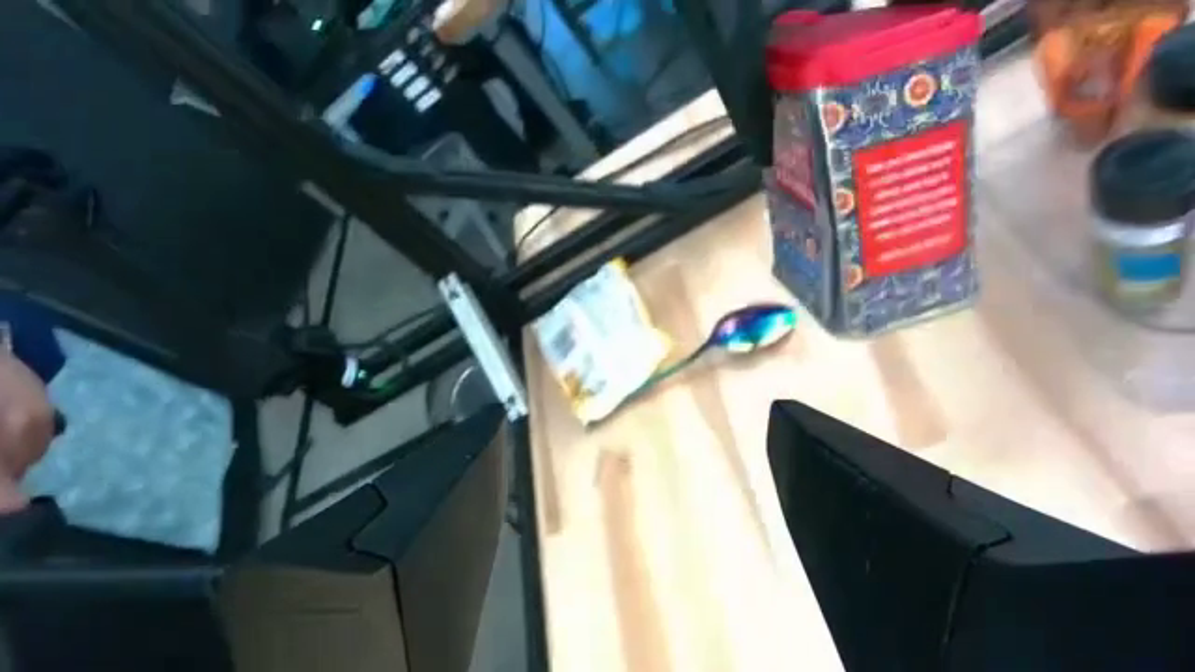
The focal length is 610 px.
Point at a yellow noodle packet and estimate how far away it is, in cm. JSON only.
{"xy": [604, 346], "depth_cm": 52.9}
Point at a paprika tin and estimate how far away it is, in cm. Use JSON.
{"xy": [872, 71], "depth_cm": 14.6}
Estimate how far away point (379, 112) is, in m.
1.698
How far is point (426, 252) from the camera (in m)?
0.571
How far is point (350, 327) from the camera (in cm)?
263.0
